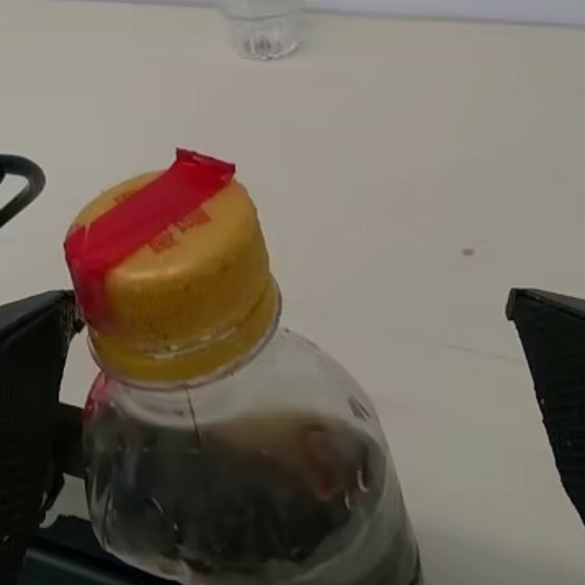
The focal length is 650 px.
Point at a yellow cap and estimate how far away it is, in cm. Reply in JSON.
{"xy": [193, 298], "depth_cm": 8.8}
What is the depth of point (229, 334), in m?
0.10
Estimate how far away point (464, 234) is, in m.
0.39
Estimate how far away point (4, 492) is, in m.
0.07
